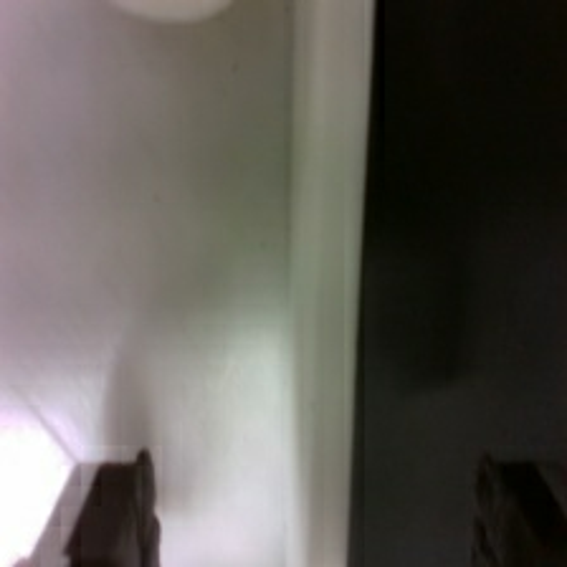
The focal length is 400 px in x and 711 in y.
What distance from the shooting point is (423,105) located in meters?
0.087

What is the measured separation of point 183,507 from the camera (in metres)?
0.098

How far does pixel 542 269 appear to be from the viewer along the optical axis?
9.8 cm

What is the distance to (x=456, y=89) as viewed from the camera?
87 millimetres

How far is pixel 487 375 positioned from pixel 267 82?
0.069 meters

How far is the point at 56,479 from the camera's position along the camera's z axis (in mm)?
92

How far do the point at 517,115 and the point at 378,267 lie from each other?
3.9cm

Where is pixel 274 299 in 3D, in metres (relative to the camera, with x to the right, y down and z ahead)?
(-0.003, 0.003, 0.090)

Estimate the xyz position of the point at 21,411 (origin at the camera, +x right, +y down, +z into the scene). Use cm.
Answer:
(-5.8, 1.6, 8.8)

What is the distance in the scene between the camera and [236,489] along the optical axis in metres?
0.099

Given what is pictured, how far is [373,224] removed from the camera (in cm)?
8.0

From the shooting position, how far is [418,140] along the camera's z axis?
3.48 inches

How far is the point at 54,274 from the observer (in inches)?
3.28

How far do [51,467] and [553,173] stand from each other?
0.400ft

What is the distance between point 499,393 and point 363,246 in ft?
0.165

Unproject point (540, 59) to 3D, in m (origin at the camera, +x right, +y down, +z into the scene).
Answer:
(0.056, -0.027, 0.088)

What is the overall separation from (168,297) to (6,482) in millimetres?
45
